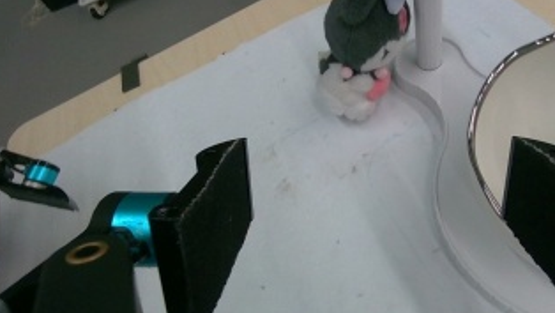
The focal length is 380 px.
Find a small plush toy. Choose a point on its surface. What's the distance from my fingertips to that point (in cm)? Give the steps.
Where the fingertips would meet: at (367, 177), depth ~ 11.2 cm
Small plush toy: at (366, 25), depth ~ 23.8 cm
Ahead = object depth - fingertip depth = 23.8 - 11.2 = 12.6 cm
Right of the fingertips ~ 1.0 cm
Down from the fingertips ~ -8.5 cm
Straight-line distance = sqrt(ahead**2 + right**2 + down**2) = sqrt(12.6**2 + 1.0**2 + (-8.5)**2) = 15.2 cm
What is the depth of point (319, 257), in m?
0.257
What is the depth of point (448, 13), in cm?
35.2
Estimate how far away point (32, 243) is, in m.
0.318
